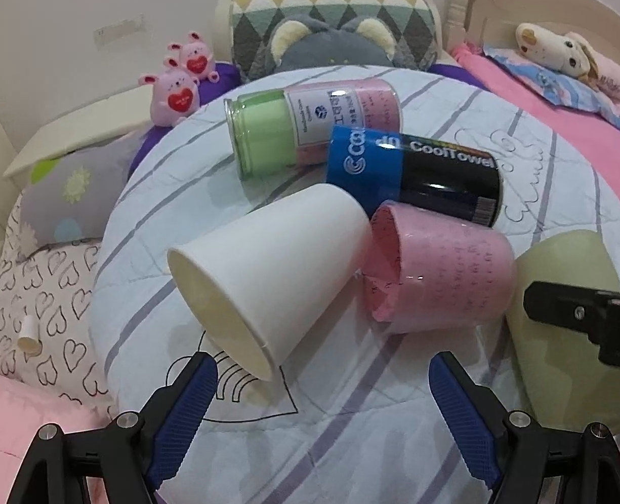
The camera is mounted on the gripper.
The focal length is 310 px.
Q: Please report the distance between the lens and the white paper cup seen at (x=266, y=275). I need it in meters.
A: 0.114 meters.
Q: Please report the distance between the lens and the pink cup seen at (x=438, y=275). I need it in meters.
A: 0.128 meters.
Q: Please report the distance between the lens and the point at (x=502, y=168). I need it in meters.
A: 0.252 meters.
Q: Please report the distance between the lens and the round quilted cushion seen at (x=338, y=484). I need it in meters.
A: 0.114 meters.
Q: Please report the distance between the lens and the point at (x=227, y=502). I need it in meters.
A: 0.110 meters.
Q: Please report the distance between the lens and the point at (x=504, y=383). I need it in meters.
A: 0.138 meters.
